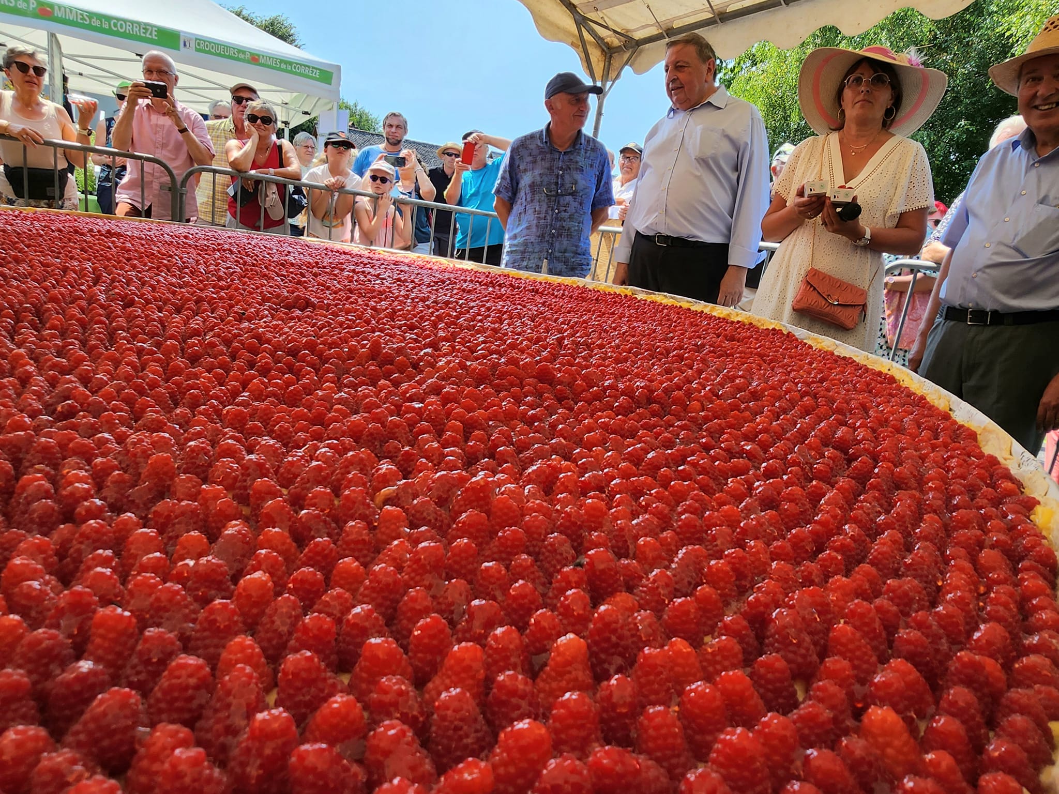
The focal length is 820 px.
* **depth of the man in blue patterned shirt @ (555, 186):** 3.29 m
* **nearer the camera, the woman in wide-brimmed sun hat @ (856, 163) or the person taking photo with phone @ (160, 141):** the woman in wide-brimmed sun hat
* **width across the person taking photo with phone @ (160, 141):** 0.48 m
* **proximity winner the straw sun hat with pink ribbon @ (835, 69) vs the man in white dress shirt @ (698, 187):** the straw sun hat with pink ribbon
